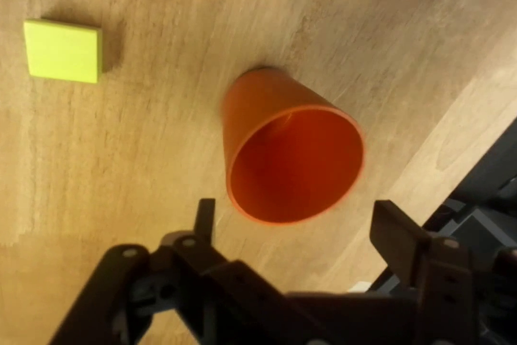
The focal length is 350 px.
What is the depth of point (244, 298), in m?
0.09
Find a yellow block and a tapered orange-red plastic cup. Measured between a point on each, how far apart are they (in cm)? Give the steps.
Yellow block: at (63, 44), depth ≈ 18.1 cm
Tapered orange-red plastic cup: at (293, 139), depth ≈ 25.1 cm
Gap in the image plane ≈ 13.8 cm
Depth gap = 25.1 - 18.1 = 7.0 cm
Straight-line distance = √(gap in the image plane² + depth gap²) = √(13.8² + 7.0²) = 15.5 cm
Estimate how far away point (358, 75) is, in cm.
25.2
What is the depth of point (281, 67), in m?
0.24
